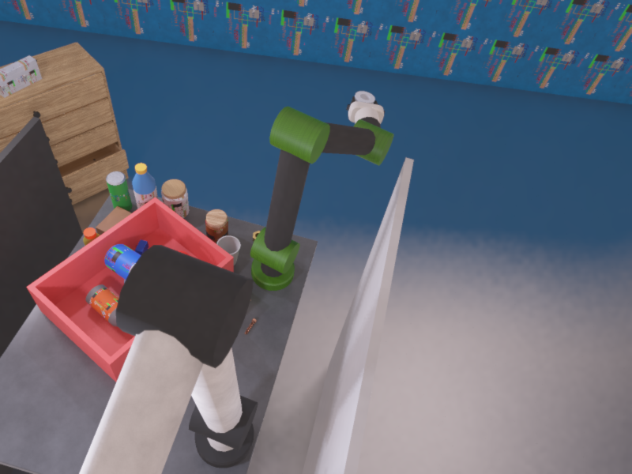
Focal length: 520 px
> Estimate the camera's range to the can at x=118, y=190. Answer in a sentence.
From the lens, the can at x=118, y=190 is about 1.49 meters away.
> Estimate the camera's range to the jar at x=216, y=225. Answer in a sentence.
From the lens, the jar at x=216, y=225 is about 1.46 meters away.
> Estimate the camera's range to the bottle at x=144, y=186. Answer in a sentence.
From the lens, the bottle at x=144, y=186 is about 1.45 meters away.
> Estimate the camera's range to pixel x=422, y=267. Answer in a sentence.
From the lens, pixel x=422, y=267 is about 2.68 meters away.
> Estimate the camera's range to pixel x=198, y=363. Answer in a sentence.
From the lens, pixel x=198, y=363 is about 0.55 meters away.
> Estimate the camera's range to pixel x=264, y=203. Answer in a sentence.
From the lens, pixel x=264, y=203 is about 2.80 meters away.
